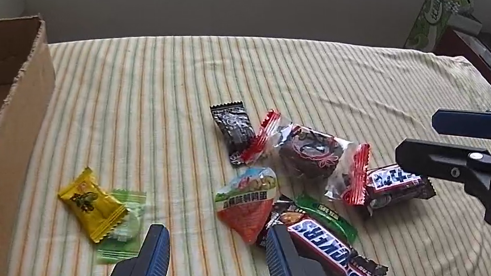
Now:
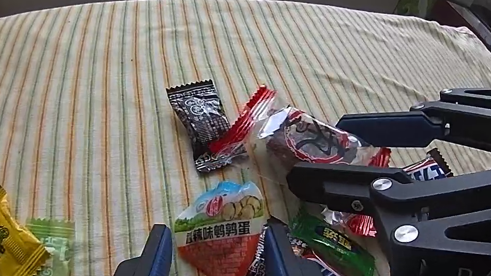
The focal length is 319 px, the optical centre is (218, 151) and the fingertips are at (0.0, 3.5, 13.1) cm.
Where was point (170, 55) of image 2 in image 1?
[210, 82]
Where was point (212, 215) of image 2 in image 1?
[242, 188]
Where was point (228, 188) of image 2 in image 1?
[253, 172]
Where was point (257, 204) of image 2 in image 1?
[272, 180]
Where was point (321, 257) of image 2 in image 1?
[316, 221]
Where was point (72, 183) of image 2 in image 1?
[142, 167]
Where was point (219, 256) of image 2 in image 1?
[245, 215]
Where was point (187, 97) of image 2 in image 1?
[224, 113]
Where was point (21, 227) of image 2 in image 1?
[106, 193]
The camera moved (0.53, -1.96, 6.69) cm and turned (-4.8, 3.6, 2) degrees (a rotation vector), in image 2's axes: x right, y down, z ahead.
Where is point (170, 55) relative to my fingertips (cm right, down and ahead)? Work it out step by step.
In image 1: (210, 82)
Lens distortion: too large to triangulate
Estimated depth ≈ 20.0 cm
Right of the camera ≈ -3.1 cm
Down from the camera ≈ -6.3 cm
Offset = (right, down, depth) - fingertips = (-3.1, -6.3, 20.0) - (0.0, 3.5, 13.1) = (-3.1, -9.8, 6.9) cm
Would the fingertips close on that exact spot? no
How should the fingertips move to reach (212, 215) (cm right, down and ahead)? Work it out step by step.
In image 1: (242, 188)
Lens distortion: small
Without the rotation = (242, 188) rotated by (4.8, -3.6, -2) degrees = (223, 161)
Disparity in y = 161 - 215 = -54 px
Pixels from centre = 161 - 151 = 10 px
Depth = (focal length × move down - pixels from centre × move ahead) / disparity = (319 × (-1.96) - 10 × 6.69) / (-54) = (-625.24 - 66.9) / (-54) = -692.14 / (-54) = 12.8 cm
Right of the camera = (x - centre x) × depth / focal length = (212 - 218) × 12.8 / 319 = -0.2 cm
Down from the camera = (y - centre y) × depth / focal length = (215 - 151) × 12.8 / 319 = 2.6 cm
Offset = (right, down, depth) - fingertips = (-0.2, 2.6, 12.8) - (0.0, 3.5, 13.1) = (-0.2, -0.9, -0.3) cm
Would the fingertips close on that exact spot? yes
